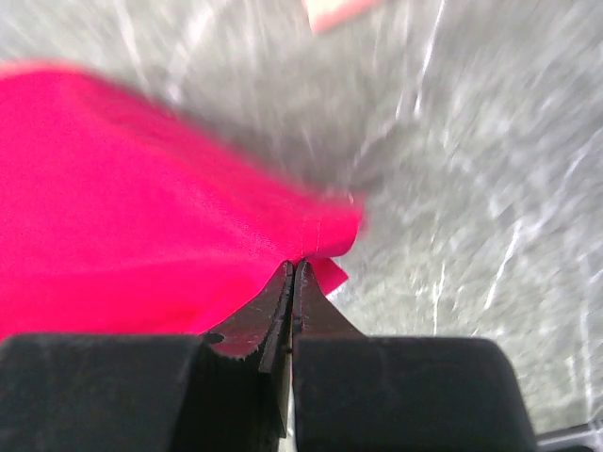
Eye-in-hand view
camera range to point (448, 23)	28.5 centimetres.
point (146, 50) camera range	33.1 centimetres.
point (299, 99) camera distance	31.8 centimetres.
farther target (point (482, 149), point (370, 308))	Point (370, 308).
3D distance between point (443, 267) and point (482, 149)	10.6 centimetres.
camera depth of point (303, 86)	31.4 centimetres.
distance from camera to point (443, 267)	32.9 centimetres.
